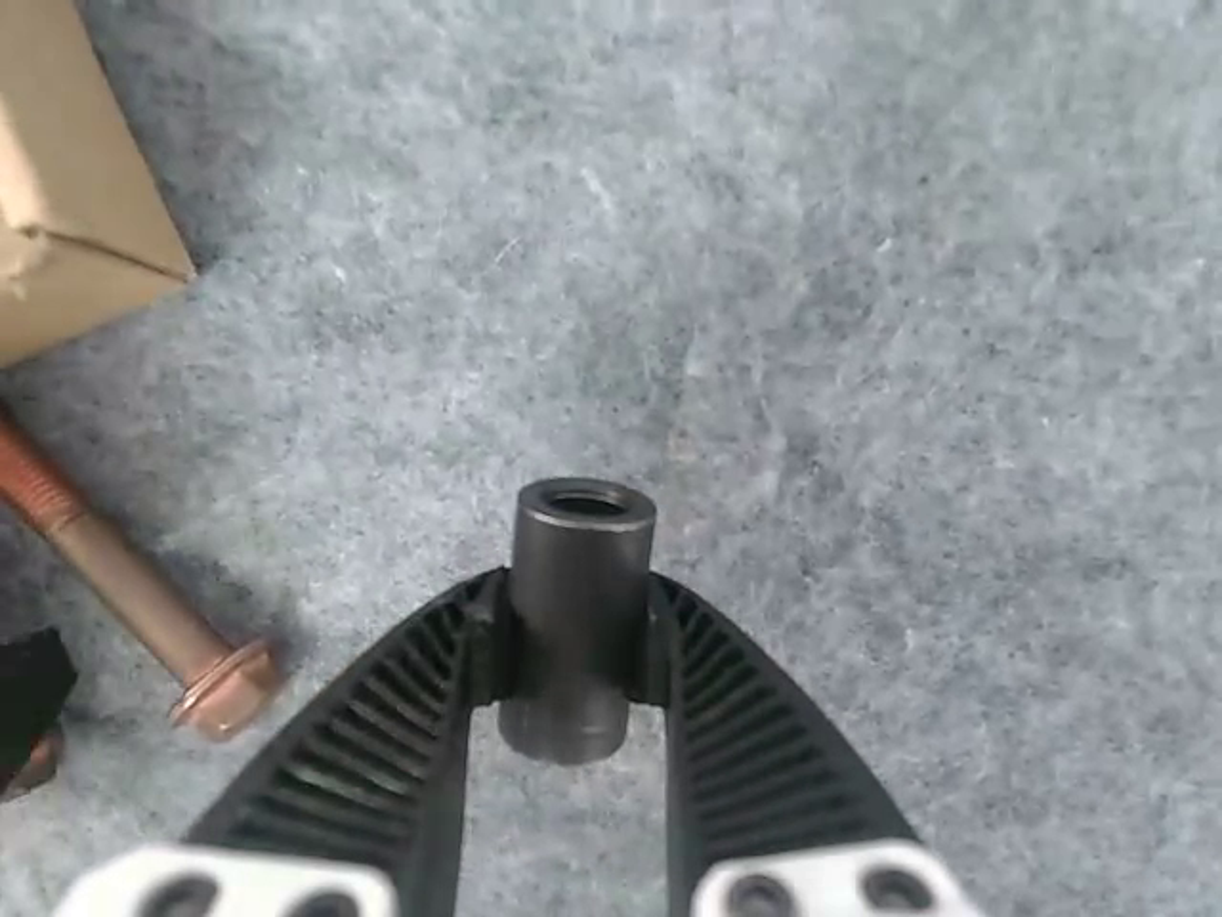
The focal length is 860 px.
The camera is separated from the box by 5 inches.
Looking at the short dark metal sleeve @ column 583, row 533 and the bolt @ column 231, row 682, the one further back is the bolt.
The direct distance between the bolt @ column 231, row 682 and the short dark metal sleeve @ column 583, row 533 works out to 3 inches.
